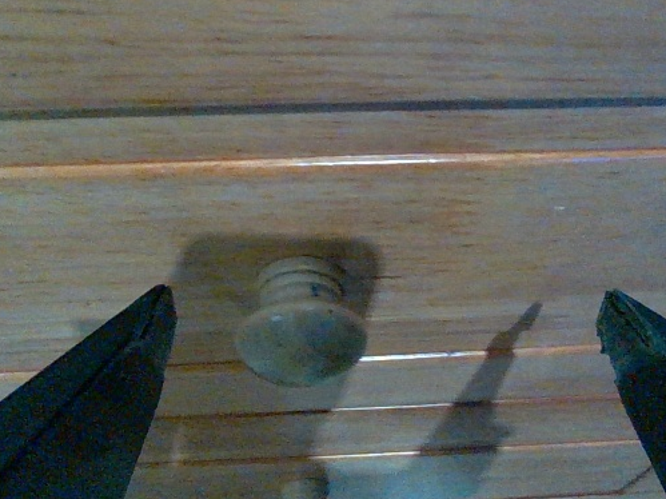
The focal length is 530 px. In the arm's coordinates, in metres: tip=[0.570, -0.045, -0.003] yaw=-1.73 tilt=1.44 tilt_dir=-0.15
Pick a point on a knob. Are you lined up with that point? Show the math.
Knob: at (300, 331)
Going straight down, the gripper lands at: (383, 309)
Error right in the picture ≈ -0.015 m
Error up in the picture ≈ -0.006 m
Picture right, in the arm's axes = (cos(yaw), sin(yaw)) = (cos(-1.73), sin(-1.73)) = (-0.159, -0.987)
Picture up, in the arm's axes = (-sin(yaw), cos(yaw)) = (0.987, -0.159)
Move = error right * picture right + error up * picture up = -0.015 * (-0.159, -0.987) + (-0.006) * (0.987, -0.159) = (-0.004, 0.016) m
New position = tip + move = (0.570, -0.045) + (-0.004, 0.016) = (0.566, -0.029) m
Distance to move = sqrt((-0.004)^2 + 0.016^2) = 0.016 m
Lined up (within 0.02 m)? 0.016 < 0.02, so yes
